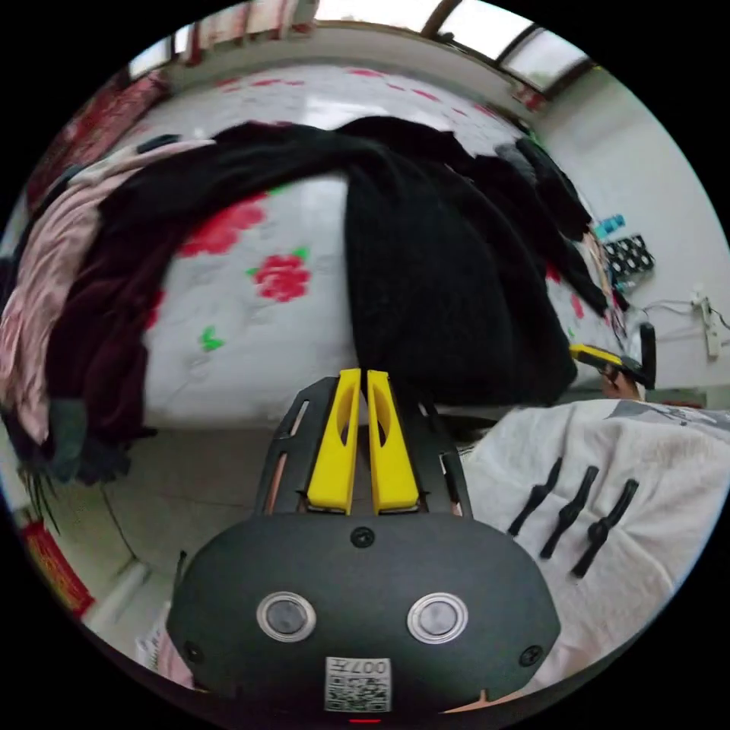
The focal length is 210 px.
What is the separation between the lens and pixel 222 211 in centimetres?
21.7

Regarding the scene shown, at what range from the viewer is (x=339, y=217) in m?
0.253

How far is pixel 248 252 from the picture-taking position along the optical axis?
22.4cm

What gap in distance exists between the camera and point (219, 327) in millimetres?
211

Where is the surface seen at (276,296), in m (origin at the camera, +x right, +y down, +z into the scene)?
(-0.109, -0.088, 0.229)

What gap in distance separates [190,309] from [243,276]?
0.266ft

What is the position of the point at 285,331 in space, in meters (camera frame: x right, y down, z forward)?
(-0.094, -0.045, 0.228)

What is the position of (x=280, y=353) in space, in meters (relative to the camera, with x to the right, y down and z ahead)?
(-0.098, -0.019, 0.225)

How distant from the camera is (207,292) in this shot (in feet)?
0.690

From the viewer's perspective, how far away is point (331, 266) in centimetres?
24.6

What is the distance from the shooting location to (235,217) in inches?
8.71

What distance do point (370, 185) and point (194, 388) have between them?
377mm

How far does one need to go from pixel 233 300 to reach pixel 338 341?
13.8 cm

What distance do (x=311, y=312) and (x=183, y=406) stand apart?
194 millimetres

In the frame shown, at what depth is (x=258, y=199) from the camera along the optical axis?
0.229 meters

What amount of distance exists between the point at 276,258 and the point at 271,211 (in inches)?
3.48

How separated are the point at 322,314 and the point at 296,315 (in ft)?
0.096

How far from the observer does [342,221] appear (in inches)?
10.00
